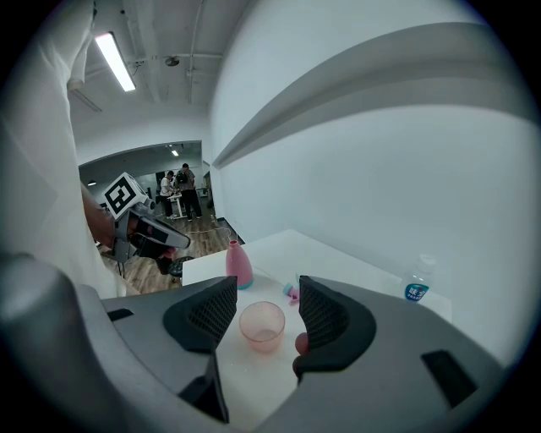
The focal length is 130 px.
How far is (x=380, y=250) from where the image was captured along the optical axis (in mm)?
374

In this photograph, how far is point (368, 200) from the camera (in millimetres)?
398

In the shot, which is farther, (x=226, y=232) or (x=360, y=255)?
(x=226, y=232)

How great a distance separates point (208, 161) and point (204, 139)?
1.962 feet

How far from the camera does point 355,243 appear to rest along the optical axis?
465mm

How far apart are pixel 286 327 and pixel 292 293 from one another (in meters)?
0.10

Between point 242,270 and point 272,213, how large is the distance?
2.324 ft

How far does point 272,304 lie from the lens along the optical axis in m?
0.21

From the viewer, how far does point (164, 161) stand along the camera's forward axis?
4181 millimetres

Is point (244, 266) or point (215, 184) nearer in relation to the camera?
point (244, 266)

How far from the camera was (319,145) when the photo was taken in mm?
529

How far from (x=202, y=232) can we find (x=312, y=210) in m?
2.60

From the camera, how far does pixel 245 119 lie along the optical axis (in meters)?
0.80

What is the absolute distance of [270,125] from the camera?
2.693 feet

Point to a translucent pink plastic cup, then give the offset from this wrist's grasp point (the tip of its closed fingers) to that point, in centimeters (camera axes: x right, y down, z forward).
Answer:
(262, 326), offset (-0.5, 16.3, 9.6)

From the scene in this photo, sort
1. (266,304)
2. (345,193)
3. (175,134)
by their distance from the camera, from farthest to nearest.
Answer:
(175,134)
(345,193)
(266,304)

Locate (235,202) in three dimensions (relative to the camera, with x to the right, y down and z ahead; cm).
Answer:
(-54.1, -19.7, 203.8)

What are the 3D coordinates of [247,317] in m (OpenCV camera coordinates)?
(-0.039, 0.185, 0.193)
